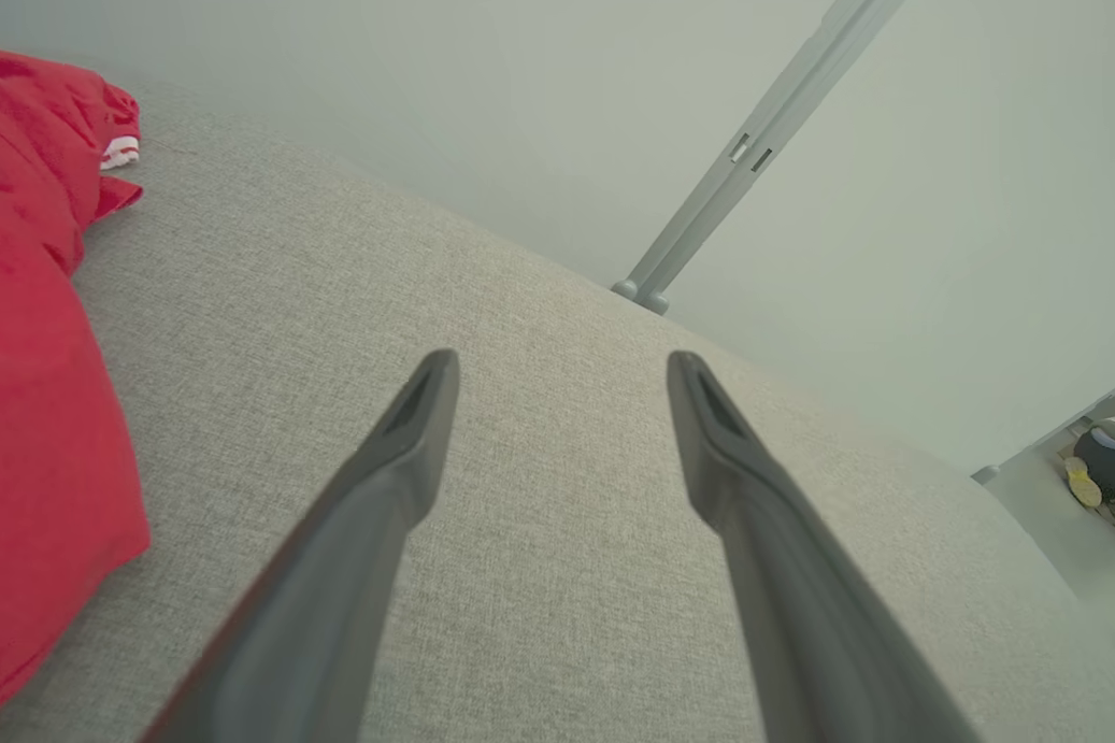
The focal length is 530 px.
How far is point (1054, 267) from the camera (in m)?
0.793
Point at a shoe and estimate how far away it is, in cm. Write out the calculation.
Position in the image: (1084, 486)
Edge pixels: (1067, 458), (1095, 508)
Apparent size = √((1095 - 1067)² + (508 - 458)²) = 57 px
True size ≈ 27.1 cm
Depth = focal length × true size / apparent size = 530 × 27.1 / 57 = 252.0 cm
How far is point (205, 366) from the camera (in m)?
0.191
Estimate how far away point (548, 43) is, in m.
0.570
